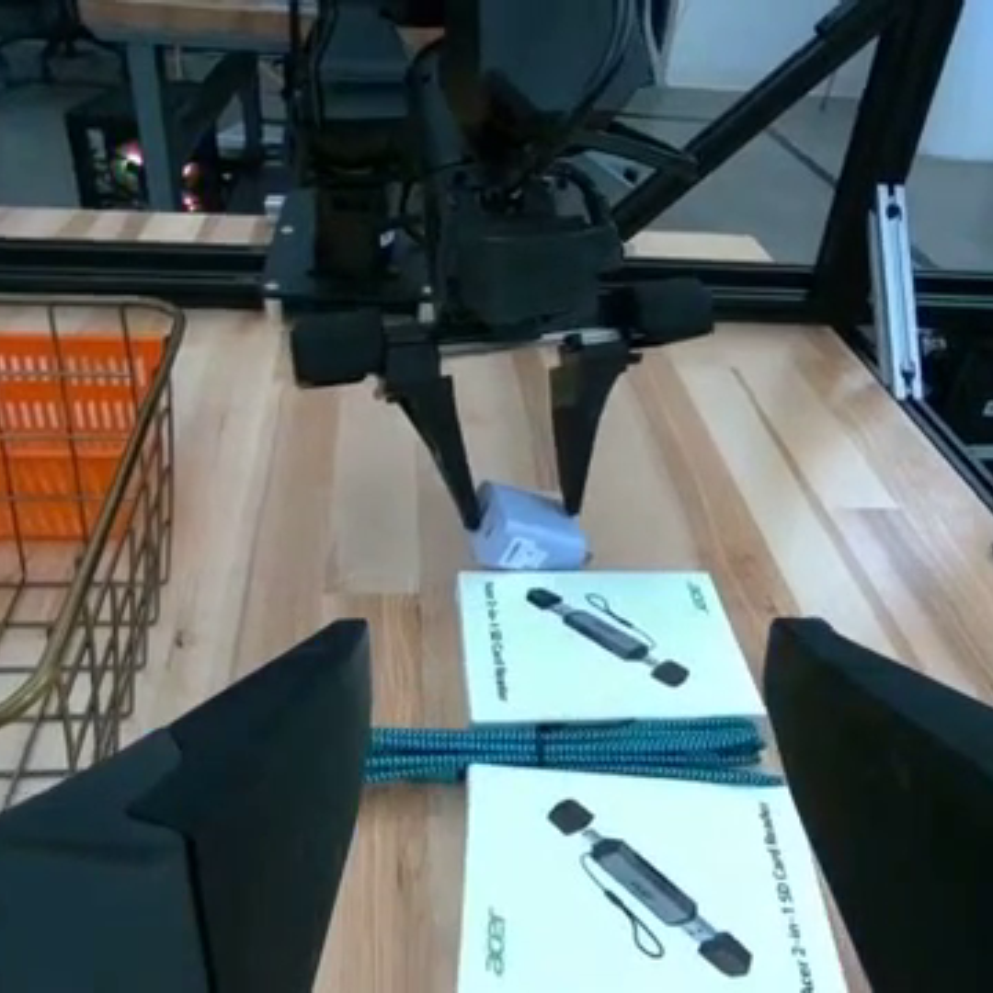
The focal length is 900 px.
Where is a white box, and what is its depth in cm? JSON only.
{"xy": [591, 646], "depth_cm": 37.0}
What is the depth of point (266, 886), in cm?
7.1
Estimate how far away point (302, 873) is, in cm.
7.9
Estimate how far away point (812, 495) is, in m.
0.496
